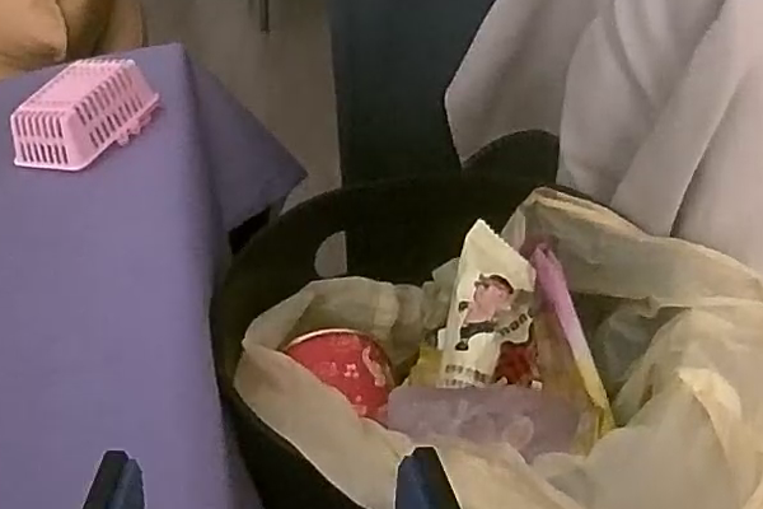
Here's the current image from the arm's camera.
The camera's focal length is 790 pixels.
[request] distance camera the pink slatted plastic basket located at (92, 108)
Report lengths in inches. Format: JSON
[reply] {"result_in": 16.7}
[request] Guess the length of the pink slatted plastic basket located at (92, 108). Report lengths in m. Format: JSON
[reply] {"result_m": 0.090}
